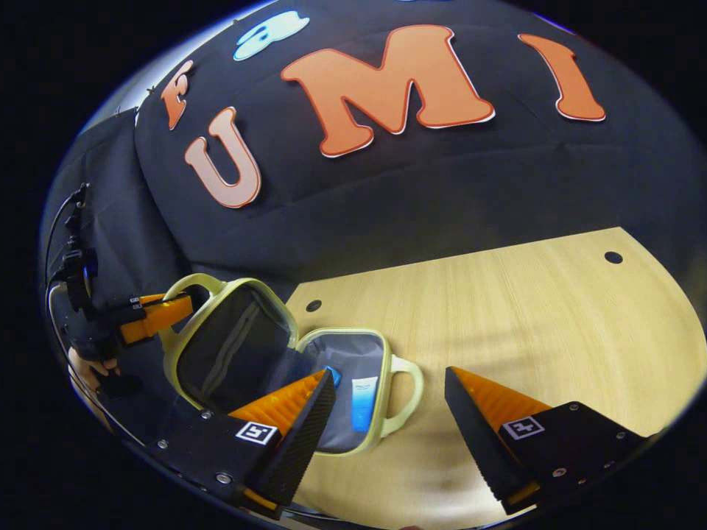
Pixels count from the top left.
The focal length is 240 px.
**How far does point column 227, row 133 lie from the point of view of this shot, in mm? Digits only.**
448

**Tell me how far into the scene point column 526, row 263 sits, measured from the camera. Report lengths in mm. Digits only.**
459

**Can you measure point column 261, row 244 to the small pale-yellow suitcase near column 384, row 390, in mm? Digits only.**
586

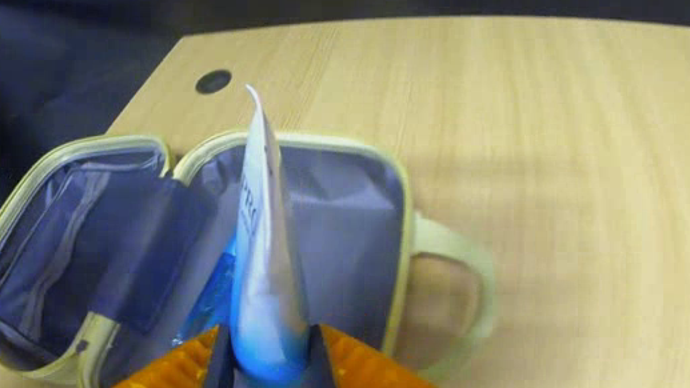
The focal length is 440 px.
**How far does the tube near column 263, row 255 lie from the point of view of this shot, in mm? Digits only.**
123

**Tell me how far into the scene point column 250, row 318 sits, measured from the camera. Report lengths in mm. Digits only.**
125

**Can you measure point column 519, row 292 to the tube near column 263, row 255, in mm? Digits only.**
257

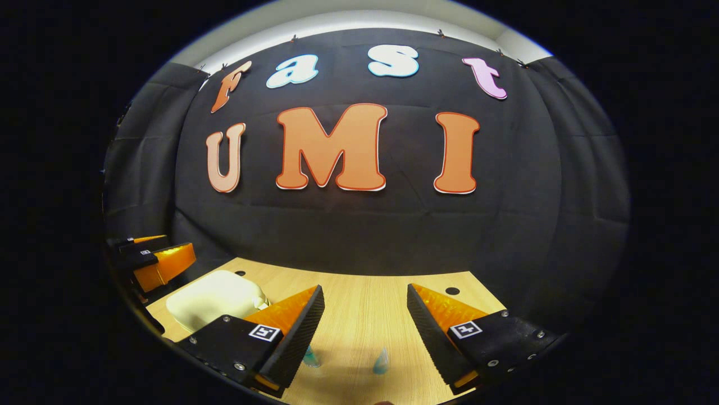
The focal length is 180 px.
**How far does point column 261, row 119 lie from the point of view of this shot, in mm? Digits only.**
504

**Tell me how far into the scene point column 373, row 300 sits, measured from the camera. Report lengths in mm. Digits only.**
502

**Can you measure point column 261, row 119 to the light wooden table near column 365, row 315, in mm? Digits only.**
791

